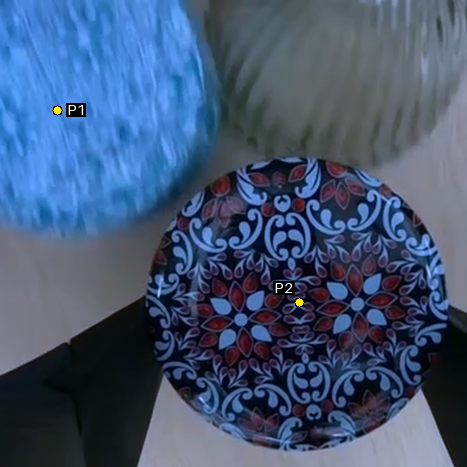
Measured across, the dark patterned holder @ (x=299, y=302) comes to sixty millimetres.
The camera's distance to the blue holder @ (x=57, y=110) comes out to eighty-seven millimetres.
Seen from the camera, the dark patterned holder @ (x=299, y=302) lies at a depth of eighty-four millimetres.
